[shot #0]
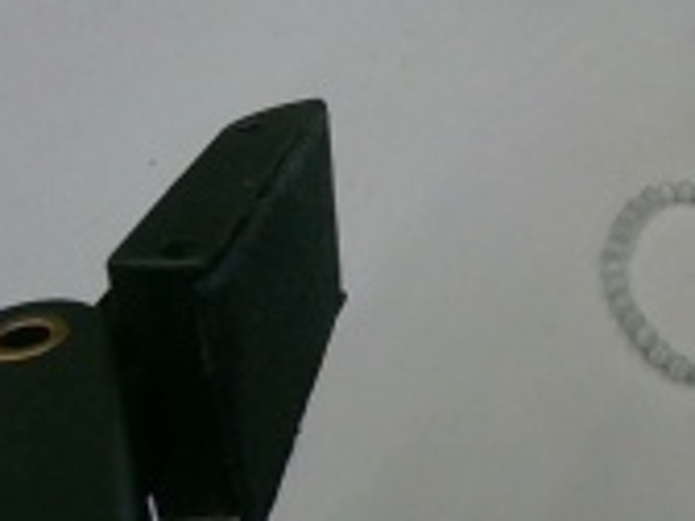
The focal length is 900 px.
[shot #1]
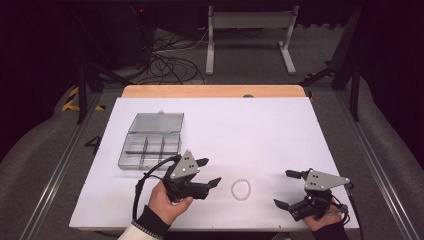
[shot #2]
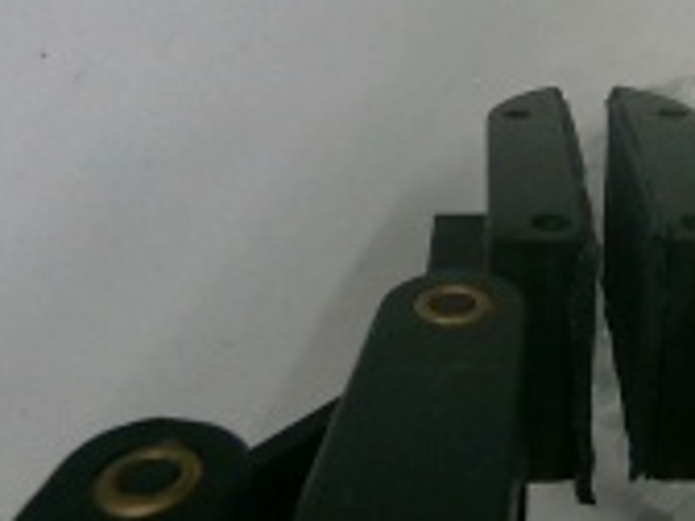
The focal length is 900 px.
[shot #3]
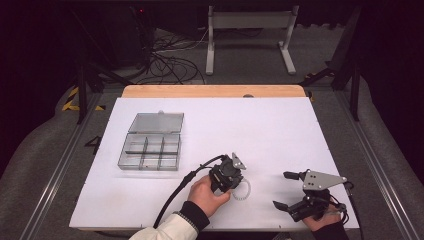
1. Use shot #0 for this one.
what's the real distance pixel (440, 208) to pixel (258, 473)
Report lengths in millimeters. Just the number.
184
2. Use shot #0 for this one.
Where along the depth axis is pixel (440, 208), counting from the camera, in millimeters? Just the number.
264
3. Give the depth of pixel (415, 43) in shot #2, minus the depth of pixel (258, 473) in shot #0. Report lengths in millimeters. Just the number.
46
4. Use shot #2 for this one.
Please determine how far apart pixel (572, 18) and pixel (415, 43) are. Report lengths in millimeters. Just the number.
24
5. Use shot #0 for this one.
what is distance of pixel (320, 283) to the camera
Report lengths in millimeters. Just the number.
100
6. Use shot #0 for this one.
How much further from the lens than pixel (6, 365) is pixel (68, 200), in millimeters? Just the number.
212
